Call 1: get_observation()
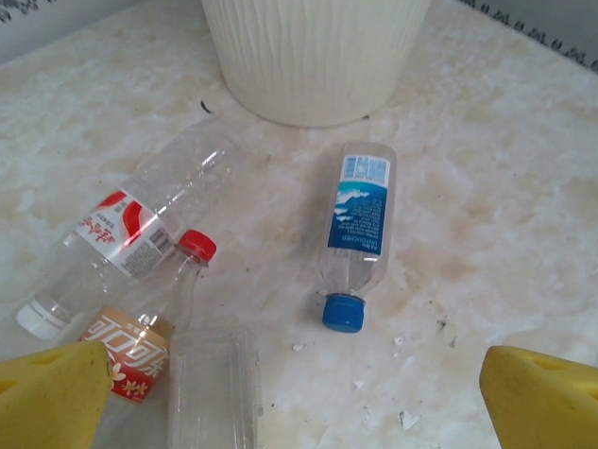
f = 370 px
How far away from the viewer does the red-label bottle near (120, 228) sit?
In camera coordinates, the red-label bottle near (120, 228) has a depth of 28.0 centimetres.

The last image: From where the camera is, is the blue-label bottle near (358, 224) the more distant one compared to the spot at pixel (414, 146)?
no

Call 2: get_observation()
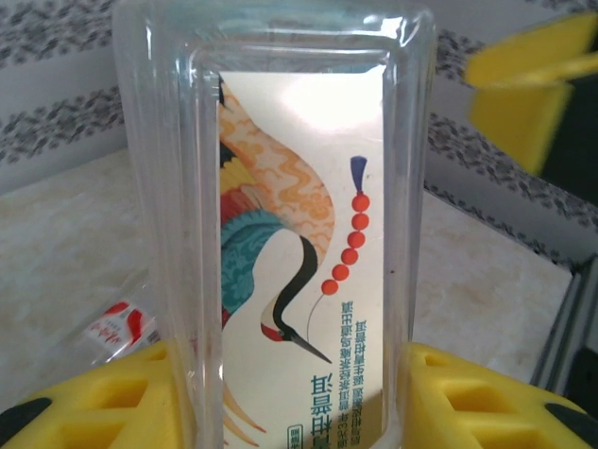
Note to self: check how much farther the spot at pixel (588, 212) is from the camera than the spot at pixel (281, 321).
The camera's distance to the spot at pixel (588, 212) is greater than its distance to the spot at pixel (281, 321) by 52.5 centimetres.

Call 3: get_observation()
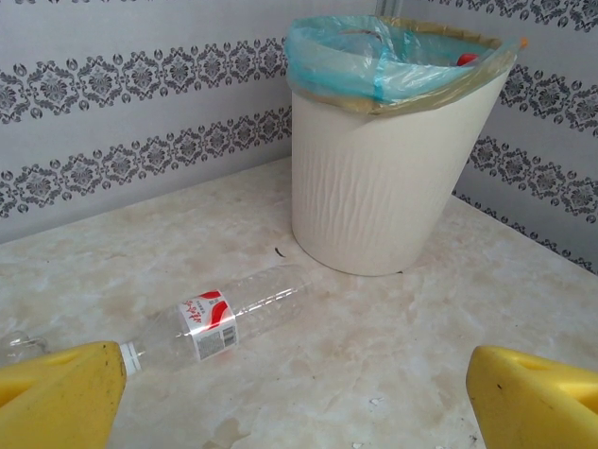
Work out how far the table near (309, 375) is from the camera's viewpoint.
The table near (309, 375) lies at roughly 41.3 centimetres from the camera.

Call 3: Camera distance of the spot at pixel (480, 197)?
The camera is separated from the spot at pixel (480, 197) by 77.2 centimetres.

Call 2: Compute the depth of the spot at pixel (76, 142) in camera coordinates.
Seen from the camera, the spot at pixel (76, 142) lies at a depth of 60.4 centimetres.

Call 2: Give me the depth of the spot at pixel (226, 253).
Along the camera's viewing axis, the spot at pixel (226, 253) is 6.8 centimetres out.

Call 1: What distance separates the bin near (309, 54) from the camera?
The camera sees the bin near (309, 54) at a depth of 31.8 centimetres.

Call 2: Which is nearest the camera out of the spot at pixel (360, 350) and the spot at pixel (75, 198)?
Between the spot at pixel (360, 350) and the spot at pixel (75, 198), the lens is nearest to the spot at pixel (360, 350).

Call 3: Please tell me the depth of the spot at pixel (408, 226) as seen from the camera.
The z-distance from the camera to the spot at pixel (408, 226) is 48.3 centimetres.

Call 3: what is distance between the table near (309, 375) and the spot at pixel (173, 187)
The actual distance between the table near (309, 375) and the spot at pixel (173, 187) is close to 43.6 centimetres.

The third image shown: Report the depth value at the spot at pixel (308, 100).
Measured from the camera, the spot at pixel (308, 100) is 41.9 centimetres away.

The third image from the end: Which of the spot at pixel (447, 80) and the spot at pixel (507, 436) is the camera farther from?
Of the spot at pixel (447, 80) and the spot at pixel (507, 436), the one farther from the camera is the spot at pixel (447, 80).

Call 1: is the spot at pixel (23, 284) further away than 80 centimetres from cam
no

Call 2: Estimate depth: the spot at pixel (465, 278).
From the lens, the spot at pixel (465, 278) is about 54.5 centimetres away.

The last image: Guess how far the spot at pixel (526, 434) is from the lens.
In camera coordinates, the spot at pixel (526, 434) has a depth of 7.3 centimetres.

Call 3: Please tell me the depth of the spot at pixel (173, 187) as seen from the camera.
The spot at pixel (173, 187) sits 68.6 centimetres from the camera.

